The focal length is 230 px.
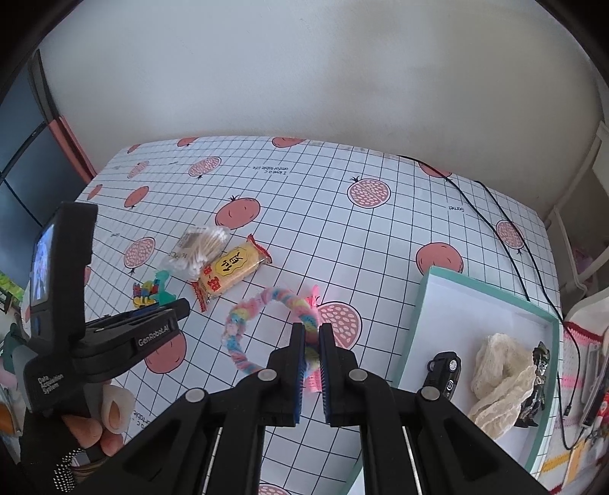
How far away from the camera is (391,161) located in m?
0.365

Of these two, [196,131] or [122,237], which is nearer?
[122,237]

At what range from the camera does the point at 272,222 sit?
31.3 centimetres

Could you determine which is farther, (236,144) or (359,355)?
(236,144)

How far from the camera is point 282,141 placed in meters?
0.415

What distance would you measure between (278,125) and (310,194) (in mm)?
276

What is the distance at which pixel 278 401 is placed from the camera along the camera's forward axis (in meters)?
0.069

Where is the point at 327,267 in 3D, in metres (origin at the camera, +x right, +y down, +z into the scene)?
(0.021, -0.001, 0.273)

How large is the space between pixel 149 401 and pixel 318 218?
324mm

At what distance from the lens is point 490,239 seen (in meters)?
0.276

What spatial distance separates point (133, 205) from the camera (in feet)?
1.230

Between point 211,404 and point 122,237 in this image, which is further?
point 122,237

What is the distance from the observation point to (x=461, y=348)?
0.207 meters

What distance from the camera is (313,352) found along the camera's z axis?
123mm

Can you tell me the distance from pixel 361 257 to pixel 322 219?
0.251ft

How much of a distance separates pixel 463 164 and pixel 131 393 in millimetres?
698

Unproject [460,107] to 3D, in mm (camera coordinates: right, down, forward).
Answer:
(281, -299, 288)

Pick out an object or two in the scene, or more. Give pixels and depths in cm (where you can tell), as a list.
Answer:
- black cable [502, 243]
- cream lace cloth [502, 373]
- black toy car [443, 371]: 17.5 cm
- teal-rimmed white box [419, 305]: 22.2 cm
